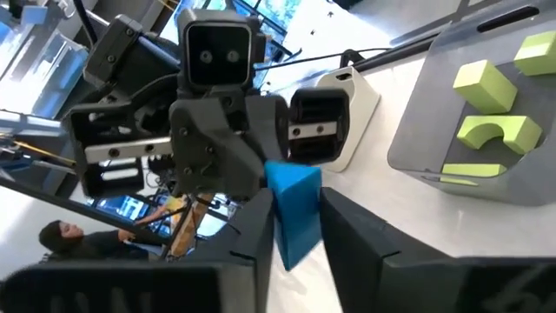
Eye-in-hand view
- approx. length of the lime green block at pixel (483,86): 0.07 m.
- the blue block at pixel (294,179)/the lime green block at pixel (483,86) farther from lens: The lime green block.
